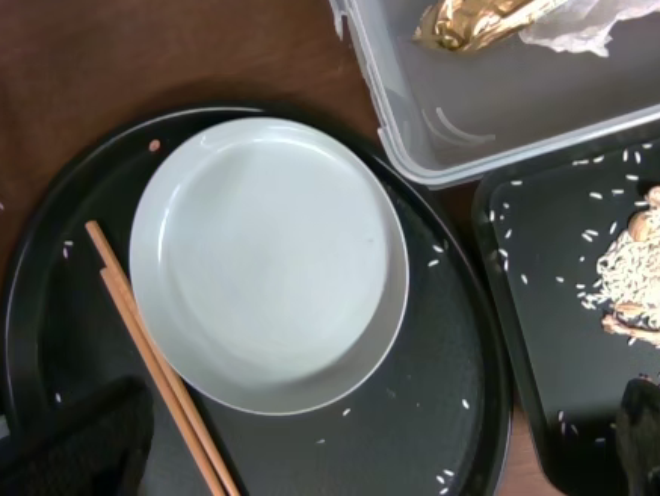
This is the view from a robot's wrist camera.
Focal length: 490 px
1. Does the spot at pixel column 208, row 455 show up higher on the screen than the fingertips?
no
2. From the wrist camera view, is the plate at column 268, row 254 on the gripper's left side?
yes
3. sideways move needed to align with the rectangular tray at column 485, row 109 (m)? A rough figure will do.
0.06m to the right
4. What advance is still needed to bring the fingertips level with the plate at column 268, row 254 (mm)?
approx. 212mm
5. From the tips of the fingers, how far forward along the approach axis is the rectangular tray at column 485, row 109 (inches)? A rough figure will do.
approx. 9in
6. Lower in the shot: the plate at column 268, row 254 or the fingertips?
the fingertips
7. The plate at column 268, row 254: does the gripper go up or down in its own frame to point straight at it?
down
